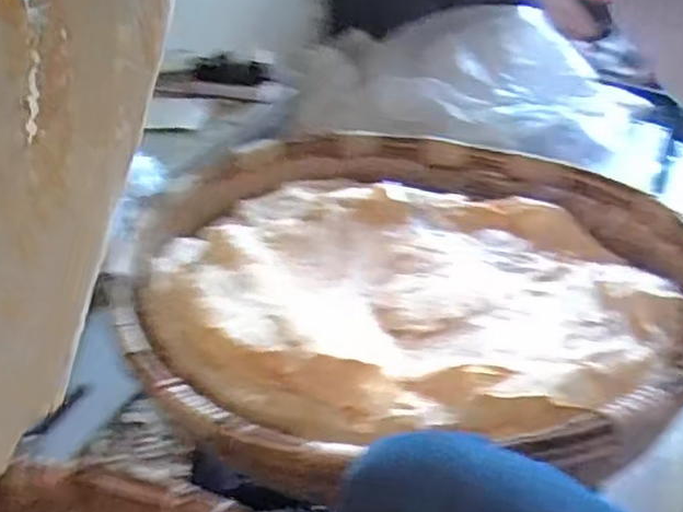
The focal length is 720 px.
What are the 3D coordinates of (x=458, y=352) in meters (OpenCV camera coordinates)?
(0.119, 0.099, 0.740)

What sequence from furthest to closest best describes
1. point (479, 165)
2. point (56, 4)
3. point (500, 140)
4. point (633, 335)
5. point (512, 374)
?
point (500, 140) > point (479, 165) > point (633, 335) > point (512, 374) > point (56, 4)

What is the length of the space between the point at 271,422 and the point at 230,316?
0.13m

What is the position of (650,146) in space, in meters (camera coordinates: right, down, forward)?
(0.753, -0.267, 1.790)

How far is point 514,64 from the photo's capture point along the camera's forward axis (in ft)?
6.73

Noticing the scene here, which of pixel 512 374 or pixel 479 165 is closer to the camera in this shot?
pixel 512 374

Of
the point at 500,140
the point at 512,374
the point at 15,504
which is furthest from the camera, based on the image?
the point at 500,140

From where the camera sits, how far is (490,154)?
113.4 centimetres

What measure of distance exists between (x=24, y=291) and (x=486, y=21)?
1.87 m

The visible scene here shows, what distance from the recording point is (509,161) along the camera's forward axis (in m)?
1.13

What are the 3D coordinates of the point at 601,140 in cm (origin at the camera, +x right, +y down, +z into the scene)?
(65.4, -29.0, 184.7)

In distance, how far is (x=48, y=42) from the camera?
0.30 m

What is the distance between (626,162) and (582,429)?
138.4 cm

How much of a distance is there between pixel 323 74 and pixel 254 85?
65.2cm

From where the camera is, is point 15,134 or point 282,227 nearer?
point 15,134

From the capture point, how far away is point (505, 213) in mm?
1025

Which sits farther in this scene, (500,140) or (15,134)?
(500,140)

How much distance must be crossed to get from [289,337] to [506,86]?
1531 mm

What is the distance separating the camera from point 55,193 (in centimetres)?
34.9

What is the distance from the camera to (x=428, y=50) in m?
2.04

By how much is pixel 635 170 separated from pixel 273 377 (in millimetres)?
1426

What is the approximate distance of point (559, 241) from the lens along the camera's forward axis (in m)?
0.98

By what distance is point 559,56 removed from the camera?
2.03 m
